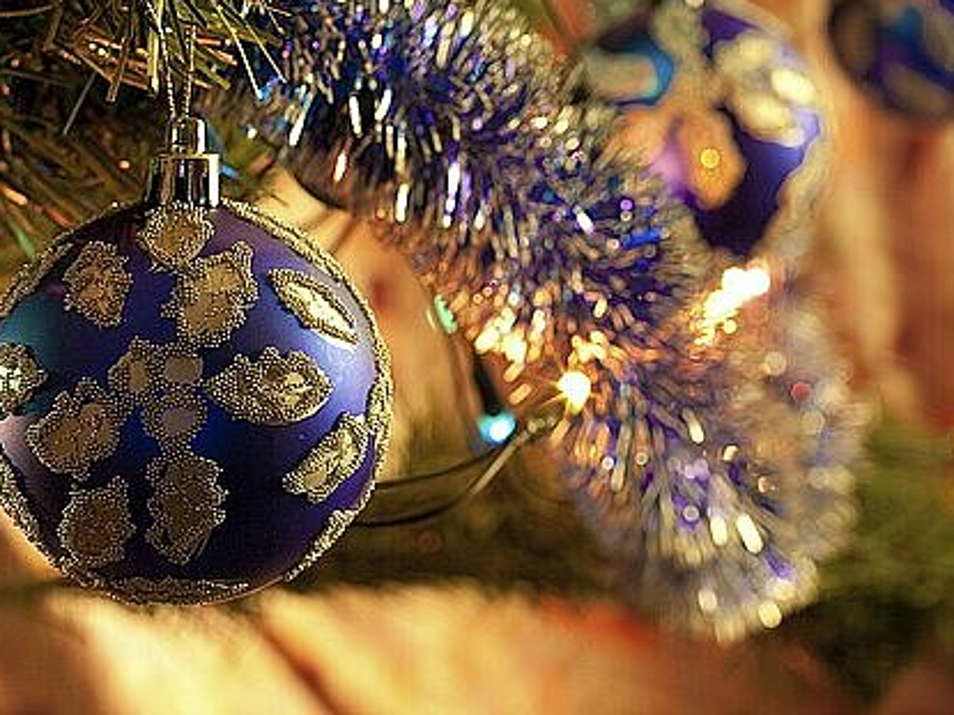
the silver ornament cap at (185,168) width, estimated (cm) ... 1.2
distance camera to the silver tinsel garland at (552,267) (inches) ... 22.8
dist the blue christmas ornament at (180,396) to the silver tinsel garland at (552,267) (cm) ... 11.5
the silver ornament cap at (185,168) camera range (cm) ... 50.8
